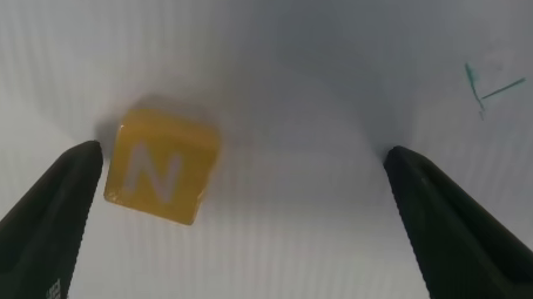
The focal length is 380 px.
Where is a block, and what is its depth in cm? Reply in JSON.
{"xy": [166, 149], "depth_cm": 10.8}
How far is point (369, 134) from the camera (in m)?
0.118
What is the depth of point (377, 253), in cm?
13.8
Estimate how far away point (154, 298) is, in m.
0.155
